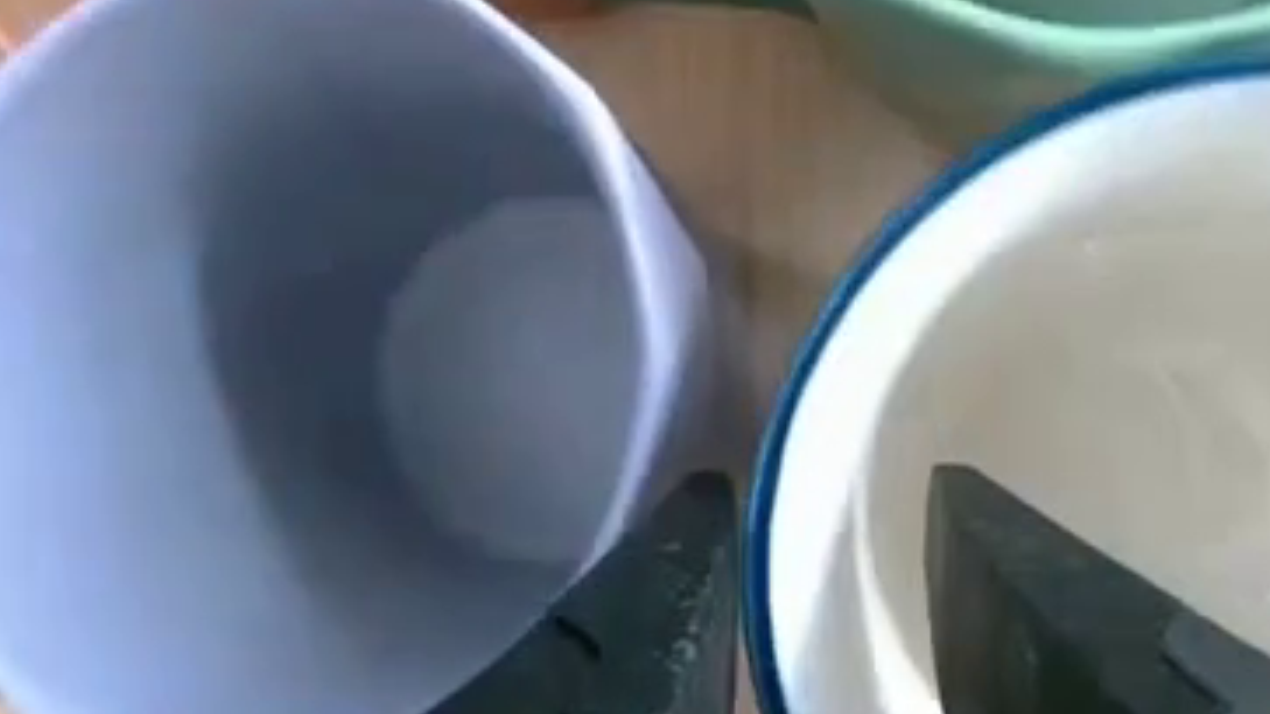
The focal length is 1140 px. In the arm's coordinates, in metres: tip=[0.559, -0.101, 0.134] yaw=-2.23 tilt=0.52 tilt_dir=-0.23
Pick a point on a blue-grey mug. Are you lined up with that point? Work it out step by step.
Blue-grey mug: pixel (288, 358)
Spot straight below the gripper: (837, 514)
Offset right in the image: about -0.090 m
Offset up in the image: about 0.020 m
Image right, in the arm's axes = (cos(yaw), sin(yaw)) = (cos(-2.23), sin(-2.23)) = (-0.612, -0.790)
Image up, in the arm's axes = (-sin(yaw), cos(yaw)) = (0.790, -0.612)
Move = offset right * image right + offset up * image up = -0.090 * (-0.612, -0.790) + 0.020 * (0.790, -0.612) = (0.071, 0.059) m
Goal = tip + move = (0.559, -0.101) + (0.071, 0.059) = (0.630, -0.042) m
Length of the move = sqrt(0.071^2 + 0.059^2) = 0.092 m
Lined up (within 0.02 m)? 0.092 >= 0.02, so no
